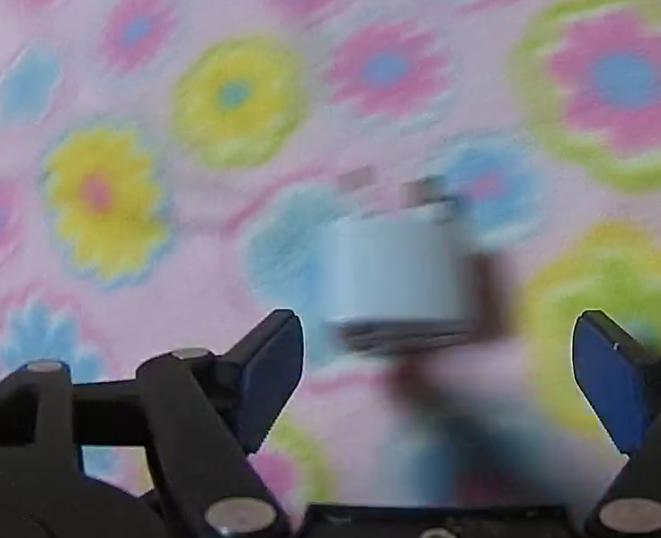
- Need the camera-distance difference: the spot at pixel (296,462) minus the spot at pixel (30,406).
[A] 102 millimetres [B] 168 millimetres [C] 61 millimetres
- [A] 102 millimetres
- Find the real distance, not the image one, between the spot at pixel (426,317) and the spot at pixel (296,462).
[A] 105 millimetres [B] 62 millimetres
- [B] 62 millimetres
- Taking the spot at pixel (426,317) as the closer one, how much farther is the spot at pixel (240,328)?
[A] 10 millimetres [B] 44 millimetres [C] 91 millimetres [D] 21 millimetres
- [B] 44 millimetres
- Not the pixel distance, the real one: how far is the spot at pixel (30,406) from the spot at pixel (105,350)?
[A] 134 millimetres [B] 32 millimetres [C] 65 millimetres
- [A] 134 millimetres
